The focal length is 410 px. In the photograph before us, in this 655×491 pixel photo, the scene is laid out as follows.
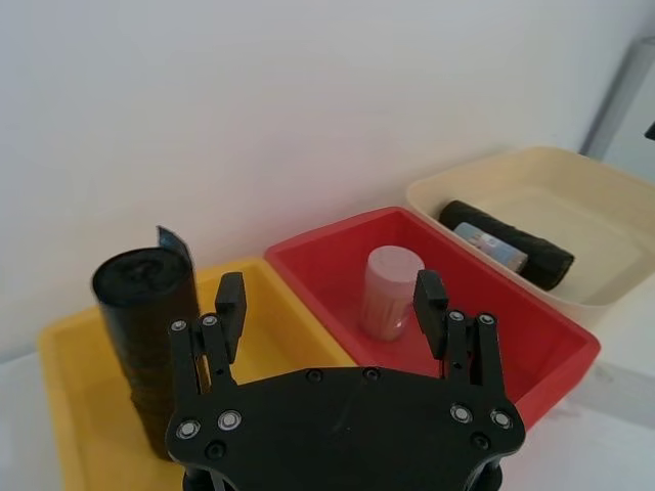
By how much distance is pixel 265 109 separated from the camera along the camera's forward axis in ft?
1.228

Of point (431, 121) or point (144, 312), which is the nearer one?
point (144, 312)

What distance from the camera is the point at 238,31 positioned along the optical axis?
32.4 centimetres

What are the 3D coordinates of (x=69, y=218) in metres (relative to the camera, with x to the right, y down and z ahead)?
(-0.211, -0.026, 0.325)

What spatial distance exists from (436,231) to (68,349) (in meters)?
0.347

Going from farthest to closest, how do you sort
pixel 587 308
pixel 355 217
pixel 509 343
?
pixel 355 217, pixel 509 343, pixel 587 308

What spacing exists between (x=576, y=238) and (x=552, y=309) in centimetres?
28.0

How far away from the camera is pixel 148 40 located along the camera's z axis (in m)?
0.293

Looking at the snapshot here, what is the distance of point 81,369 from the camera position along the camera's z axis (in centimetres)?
31.6

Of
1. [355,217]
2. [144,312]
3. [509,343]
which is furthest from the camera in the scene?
[355,217]

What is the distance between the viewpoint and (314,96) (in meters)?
0.396

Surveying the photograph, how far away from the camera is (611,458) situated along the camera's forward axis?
315mm

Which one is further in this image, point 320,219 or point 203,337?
point 320,219

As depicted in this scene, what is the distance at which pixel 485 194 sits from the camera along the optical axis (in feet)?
2.009

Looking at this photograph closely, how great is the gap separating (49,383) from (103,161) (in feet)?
0.550

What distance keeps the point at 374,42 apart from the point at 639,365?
0.414m

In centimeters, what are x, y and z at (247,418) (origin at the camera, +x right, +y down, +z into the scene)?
(-2.0, 4.2, 10.1)

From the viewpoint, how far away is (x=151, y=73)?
305 mm

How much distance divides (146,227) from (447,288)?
0.995 ft

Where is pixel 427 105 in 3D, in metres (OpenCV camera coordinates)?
(0.122, -0.177, 0.494)

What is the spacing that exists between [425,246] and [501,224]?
124 millimetres

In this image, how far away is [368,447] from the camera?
95 millimetres
